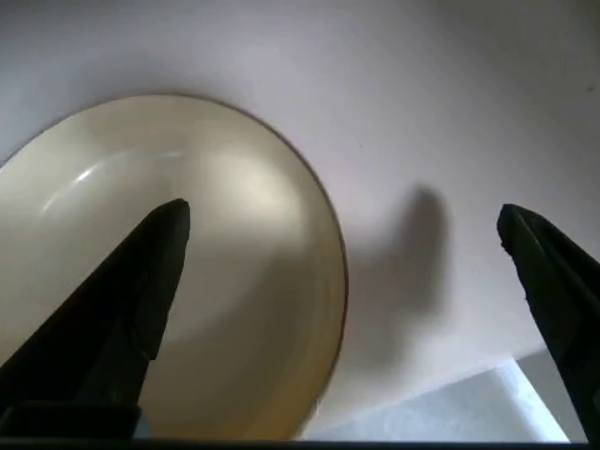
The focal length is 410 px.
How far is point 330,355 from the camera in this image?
0.162 metres

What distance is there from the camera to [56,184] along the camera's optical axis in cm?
16.6

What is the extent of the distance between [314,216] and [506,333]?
8.7 centimetres

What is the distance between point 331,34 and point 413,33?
0.125 ft

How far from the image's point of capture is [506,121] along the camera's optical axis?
0.172m

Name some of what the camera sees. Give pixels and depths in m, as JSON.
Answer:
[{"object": "plate", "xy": [219, 163], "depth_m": 0.164}]

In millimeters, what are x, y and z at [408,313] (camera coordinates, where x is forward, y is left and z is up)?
(160, -43, -35)

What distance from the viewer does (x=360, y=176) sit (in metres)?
0.176

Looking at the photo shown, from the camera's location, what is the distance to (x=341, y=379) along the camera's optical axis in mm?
159

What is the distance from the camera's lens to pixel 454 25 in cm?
18.5

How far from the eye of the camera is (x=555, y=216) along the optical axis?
6.26 inches

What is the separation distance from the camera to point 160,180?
166 mm

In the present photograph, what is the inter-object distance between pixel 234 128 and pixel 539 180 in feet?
0.409

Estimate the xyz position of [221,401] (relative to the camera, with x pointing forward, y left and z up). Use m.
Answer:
(0.158, 0.030, -0.068)

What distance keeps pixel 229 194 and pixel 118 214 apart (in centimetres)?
4.5
